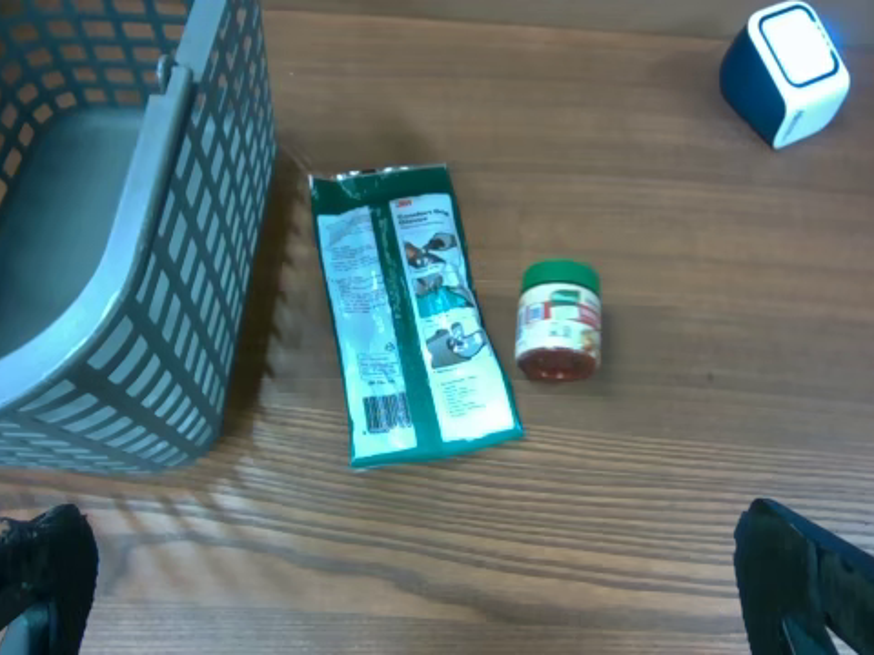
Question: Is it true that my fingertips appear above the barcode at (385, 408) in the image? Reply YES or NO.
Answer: NO

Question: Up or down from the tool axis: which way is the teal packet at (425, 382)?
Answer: down

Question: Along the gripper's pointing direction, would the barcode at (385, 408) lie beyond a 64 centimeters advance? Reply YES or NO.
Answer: NO

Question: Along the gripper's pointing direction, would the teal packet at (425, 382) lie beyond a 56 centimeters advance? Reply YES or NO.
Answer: NO

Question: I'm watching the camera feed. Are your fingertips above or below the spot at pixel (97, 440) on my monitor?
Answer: below

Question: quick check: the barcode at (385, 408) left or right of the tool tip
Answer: left

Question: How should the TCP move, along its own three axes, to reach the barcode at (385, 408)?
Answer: left 3.5 centimeters; down 19.3 centimeters; forward 32.5 centimeters

